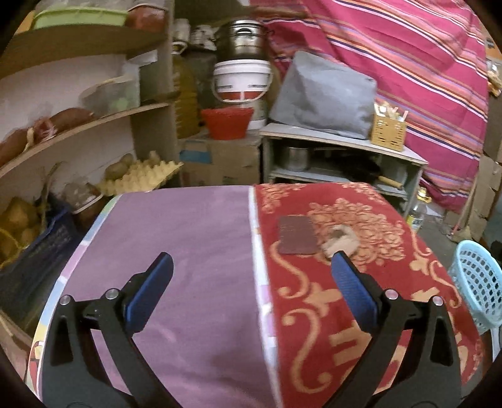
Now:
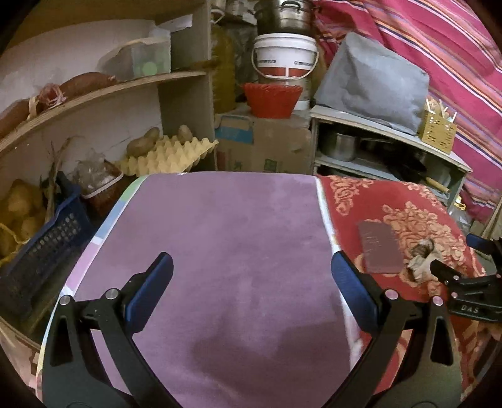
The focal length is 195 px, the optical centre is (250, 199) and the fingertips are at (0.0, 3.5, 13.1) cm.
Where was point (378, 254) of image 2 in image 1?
[292, 239]
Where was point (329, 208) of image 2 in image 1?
[258, 208]
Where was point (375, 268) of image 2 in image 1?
[287, 250]
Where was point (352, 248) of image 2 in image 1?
[271, 236]
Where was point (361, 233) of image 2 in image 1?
[280, 225]
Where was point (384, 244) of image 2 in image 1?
[299, 232]
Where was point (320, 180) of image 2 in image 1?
[254, 188]
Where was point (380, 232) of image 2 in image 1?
[298, 222]
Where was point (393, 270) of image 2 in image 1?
[307, 251]
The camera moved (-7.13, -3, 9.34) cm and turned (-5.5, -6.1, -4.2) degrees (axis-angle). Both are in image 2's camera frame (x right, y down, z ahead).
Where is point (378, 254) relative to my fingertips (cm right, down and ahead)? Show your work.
Match in image 1: (292, 239)
Lens distortion: too large to triangulate
Depth ≈ 20.2 cm
Right of the camera ≈ 16.4 cm
Down from the camera ≈ 7.0 cm
Offset = (right, down, depth) − fingertips = (16.4, 7.0, 20.2) − (0.0, 3.5, 13.1) = (16.4, 3.5, 7.1) cm
Would the fingertips close on that exact spot? no
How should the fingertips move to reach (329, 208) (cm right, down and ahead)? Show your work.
Match in image 1: (258, 208)
Lens distortion: too large to triangulate
Depth ≈ 29.1 cm
Right of the camera ≈ 12.6 cm
Down from the camera ≈ 1.3 cm
Offset = (right, down, depth) − fingertips = (12.6, 1.3, 29.1) − (0.0, 3.5, 13.1) = (12.6, -2.2, 16.0) cm
Would the fingertips close on that exact spot? no
